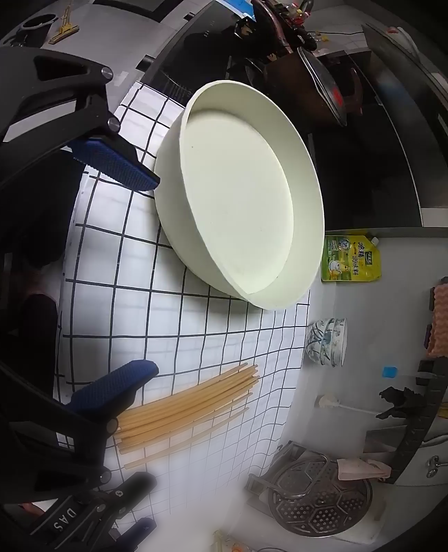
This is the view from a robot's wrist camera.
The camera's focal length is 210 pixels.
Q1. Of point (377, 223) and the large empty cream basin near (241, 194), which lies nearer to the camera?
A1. the large empty cream basin near (241, 194)

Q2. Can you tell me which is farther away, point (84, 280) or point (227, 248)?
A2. point (227, 248)

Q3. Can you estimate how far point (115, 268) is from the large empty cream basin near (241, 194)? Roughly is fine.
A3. 179 millimetres

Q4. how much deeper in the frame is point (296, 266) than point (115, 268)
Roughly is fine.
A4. 141 millimetres

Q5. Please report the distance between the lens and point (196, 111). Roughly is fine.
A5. 201 millimetres

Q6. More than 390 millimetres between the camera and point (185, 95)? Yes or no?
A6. no

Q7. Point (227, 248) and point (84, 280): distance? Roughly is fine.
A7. 158 millimetres

